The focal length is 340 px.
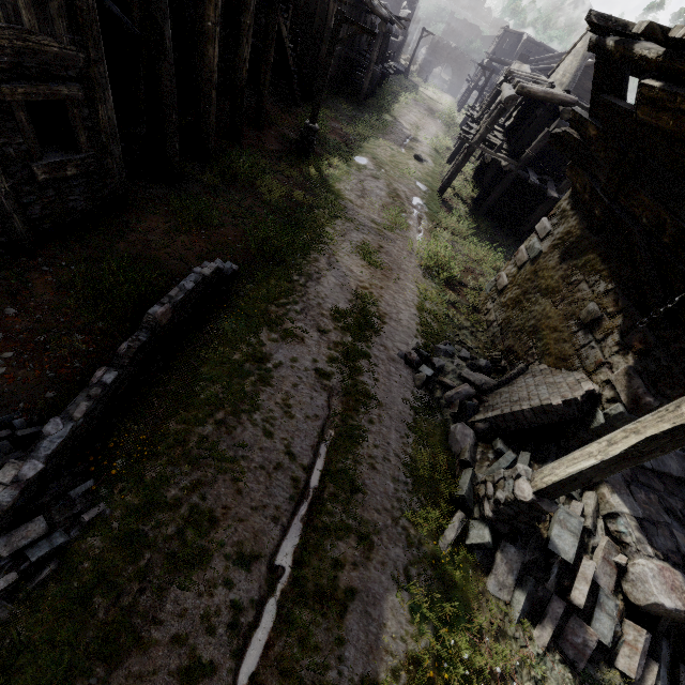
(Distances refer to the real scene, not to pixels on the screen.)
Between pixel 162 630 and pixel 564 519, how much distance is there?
5537 millimetres

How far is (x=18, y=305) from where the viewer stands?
5.21m

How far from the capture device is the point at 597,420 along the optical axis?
581 cm

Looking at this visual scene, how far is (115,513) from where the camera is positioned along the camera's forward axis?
12.5 ft

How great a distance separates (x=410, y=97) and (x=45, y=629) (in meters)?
39.9

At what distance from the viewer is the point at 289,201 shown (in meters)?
11.3

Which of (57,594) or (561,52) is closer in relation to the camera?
(57,594)

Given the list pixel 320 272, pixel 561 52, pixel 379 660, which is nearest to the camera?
pixel 379 660

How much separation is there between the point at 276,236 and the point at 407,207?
8021 mm

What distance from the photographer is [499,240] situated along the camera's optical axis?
56.0ft

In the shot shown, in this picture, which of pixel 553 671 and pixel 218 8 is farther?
pixel 218 8

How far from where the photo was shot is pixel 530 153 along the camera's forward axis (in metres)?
15.8

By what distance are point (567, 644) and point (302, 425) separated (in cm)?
468

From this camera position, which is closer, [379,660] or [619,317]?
[379,660]

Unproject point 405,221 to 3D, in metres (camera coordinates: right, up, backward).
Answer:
(2.48, 4.80, -13.54)

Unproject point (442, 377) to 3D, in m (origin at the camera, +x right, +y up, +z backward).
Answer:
(2.13, -0.74, -7.27)

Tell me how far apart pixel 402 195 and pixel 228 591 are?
616 inches

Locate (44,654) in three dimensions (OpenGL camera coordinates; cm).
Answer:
(-256, -268, -294)

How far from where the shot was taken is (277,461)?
4.88m

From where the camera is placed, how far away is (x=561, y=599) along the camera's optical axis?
475cm

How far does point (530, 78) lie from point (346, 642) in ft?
80.0

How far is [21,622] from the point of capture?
3.02 meters

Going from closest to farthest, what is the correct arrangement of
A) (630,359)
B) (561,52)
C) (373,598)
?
1. (373,598)
2. (630,359)
3. (561,52)
